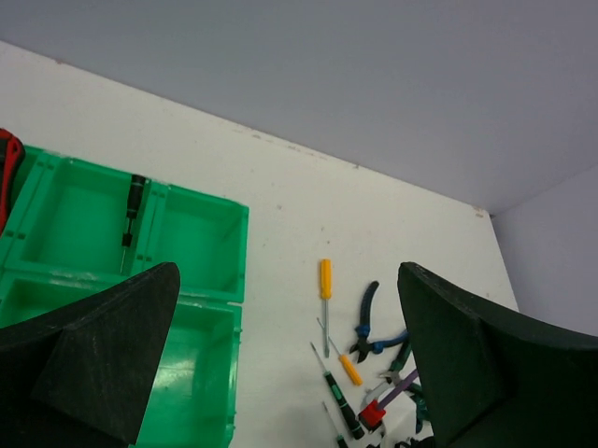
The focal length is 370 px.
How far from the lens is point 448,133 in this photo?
2.351ft

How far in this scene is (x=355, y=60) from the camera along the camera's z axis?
1.867 ft

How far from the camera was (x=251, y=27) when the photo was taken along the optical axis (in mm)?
517

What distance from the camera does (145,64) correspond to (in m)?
0.561

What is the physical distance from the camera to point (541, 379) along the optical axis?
60 millimetres

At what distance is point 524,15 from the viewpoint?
1.685 ft

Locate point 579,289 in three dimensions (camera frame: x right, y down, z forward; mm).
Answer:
(612, 135, 793)

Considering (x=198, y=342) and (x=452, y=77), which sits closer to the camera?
(x=198, y=342)

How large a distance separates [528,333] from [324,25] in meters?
0.543

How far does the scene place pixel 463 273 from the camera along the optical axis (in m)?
0.807

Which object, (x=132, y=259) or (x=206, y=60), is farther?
(x=206, y=60)

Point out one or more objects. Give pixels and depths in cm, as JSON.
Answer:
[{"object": "yellow screwdriver", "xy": [324, 280], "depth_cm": 59.8}, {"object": "red handle", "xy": [7, 168], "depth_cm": 39.1}, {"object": "bin", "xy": [238, 252], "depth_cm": 46.8}, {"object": "shorter yellow-handled driver", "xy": [350, 368], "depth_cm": 55.4}, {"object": "black screwdriver", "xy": [134, 200], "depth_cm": 45.8}]

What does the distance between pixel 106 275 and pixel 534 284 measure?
36.36 inches

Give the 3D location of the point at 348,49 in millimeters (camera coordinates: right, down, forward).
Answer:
(71, -273, 551)

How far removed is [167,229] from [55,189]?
0.142m

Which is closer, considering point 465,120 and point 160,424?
point 160,424

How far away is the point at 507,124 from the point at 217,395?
0.695m

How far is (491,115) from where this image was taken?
2.224 ft
